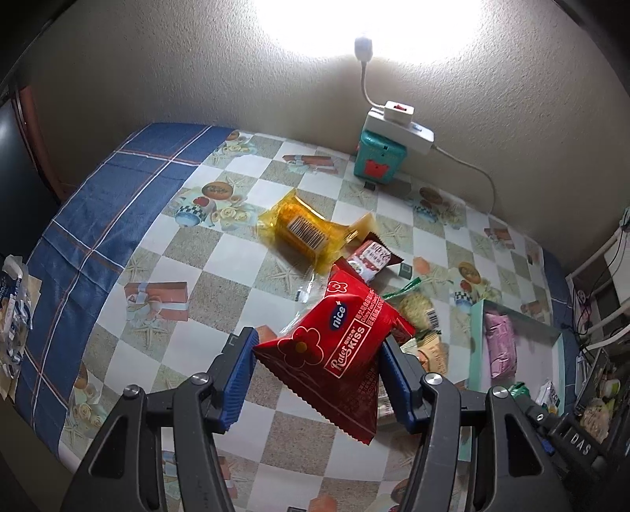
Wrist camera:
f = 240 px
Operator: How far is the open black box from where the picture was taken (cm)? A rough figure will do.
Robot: Can't see any open black box.
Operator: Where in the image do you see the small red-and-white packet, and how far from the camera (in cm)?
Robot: (371, 258), 29 centimeters
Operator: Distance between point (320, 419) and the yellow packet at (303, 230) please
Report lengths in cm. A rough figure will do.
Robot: 21 centimeters.
